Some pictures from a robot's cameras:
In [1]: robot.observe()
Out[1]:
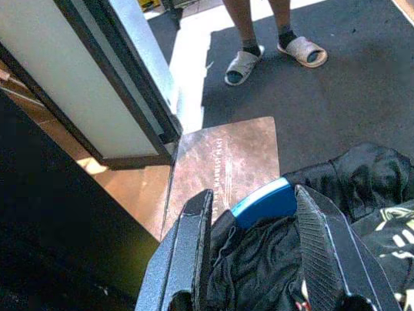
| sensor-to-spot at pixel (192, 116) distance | 48.7 inches |
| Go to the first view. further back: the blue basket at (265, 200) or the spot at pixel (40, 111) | the spot at pixel (40, 111) |
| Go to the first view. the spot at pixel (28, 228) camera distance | 9.9 inches |
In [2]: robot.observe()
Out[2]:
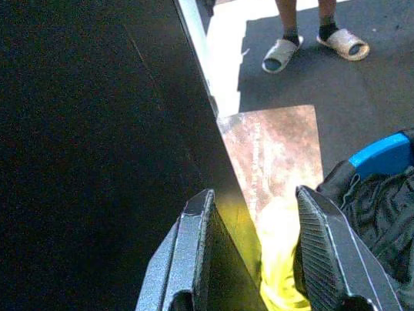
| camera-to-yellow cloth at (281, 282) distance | 19.9 inches |
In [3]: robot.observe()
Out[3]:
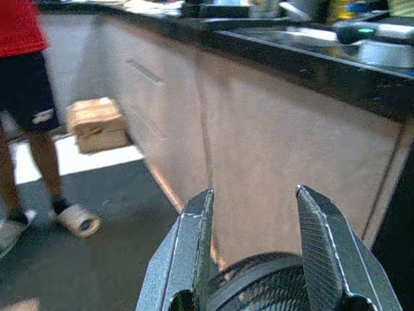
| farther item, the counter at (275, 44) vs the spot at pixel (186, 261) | the counter at (275, 44) |
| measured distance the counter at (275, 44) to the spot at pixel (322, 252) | 22.0 inches |
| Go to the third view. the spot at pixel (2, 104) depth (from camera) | 39.4 inches |
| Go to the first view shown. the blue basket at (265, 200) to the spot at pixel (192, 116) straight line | 36.2 inches |
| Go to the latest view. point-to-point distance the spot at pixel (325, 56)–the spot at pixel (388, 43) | 3.4 inches |
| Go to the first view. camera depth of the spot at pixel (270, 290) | 11.9 inches |
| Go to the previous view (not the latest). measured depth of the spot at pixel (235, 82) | 50.6 inches |
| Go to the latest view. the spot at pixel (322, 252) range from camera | 3.1 inches |
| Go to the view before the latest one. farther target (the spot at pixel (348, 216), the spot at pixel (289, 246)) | the spot at pixel (289, 246) |
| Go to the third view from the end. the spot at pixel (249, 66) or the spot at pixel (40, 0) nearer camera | the spot at pixel (40, 0) |
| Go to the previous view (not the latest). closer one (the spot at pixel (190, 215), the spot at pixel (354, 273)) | the spot at pixel (354, 273) |
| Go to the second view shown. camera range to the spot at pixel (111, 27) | 6.3 inches |
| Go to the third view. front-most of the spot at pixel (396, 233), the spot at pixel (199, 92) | the spot at pixel (396, 233) |
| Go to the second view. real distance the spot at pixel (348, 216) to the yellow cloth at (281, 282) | 9.7 inches |
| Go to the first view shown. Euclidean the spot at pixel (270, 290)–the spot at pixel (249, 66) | 43.1 inches |
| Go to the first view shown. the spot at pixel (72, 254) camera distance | 11.5 inches |
